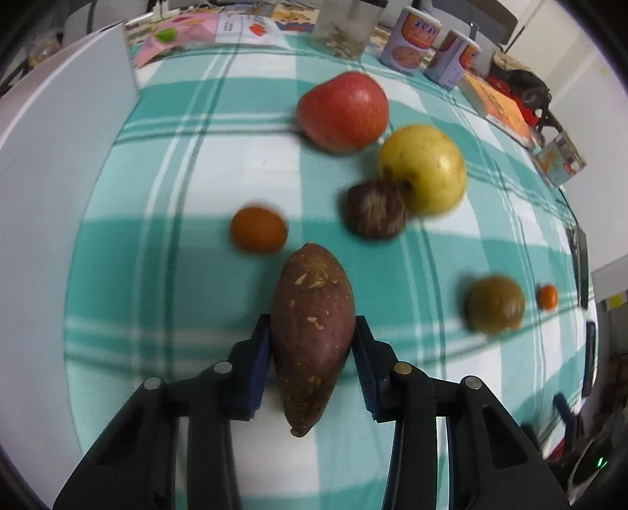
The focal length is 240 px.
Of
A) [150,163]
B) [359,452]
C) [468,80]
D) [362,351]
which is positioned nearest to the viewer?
[362,351]

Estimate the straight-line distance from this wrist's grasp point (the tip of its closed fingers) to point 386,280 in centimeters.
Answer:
5.7

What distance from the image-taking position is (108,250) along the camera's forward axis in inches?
4.64

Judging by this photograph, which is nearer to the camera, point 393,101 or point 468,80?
point 393,101

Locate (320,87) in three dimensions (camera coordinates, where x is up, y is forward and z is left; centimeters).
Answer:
(11.5, 13.2, -0.6)

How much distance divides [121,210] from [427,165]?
20.3cm

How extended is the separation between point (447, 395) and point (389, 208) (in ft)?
0.36

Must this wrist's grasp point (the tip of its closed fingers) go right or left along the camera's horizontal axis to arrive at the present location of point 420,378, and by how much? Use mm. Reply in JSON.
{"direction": "right", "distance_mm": 36}

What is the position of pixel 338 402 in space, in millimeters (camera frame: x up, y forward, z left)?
(-81, 120, -16)

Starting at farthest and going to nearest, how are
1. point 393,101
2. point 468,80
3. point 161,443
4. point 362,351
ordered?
1. point 468,80
2. point 393,101
3. point 362,351
4. point 161,443

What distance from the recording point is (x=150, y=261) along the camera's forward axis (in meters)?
0.12

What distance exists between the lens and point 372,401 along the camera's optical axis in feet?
0.23

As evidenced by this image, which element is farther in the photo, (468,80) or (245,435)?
(468,80)

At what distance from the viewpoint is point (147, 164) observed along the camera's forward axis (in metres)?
0.14

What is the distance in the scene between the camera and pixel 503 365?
151 mm

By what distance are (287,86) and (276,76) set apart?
0.03 meters

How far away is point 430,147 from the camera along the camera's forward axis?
123 mm

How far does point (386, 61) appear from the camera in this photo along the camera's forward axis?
0.896 feet

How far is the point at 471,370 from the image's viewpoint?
14.3 cm

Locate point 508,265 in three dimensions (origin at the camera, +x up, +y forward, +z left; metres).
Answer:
(-0.005, 0.188, -0.203)

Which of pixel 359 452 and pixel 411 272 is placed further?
pixel 411 272

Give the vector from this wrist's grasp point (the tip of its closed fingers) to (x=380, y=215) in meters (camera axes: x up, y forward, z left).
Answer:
(0.062, 0.010, -0.042)

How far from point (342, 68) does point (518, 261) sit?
315mm

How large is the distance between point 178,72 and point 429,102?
33.2 cm

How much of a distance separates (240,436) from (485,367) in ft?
0.61

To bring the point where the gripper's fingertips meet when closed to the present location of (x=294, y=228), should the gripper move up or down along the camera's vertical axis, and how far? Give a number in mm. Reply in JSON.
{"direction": "up", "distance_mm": 54}

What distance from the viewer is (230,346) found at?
0.391ft
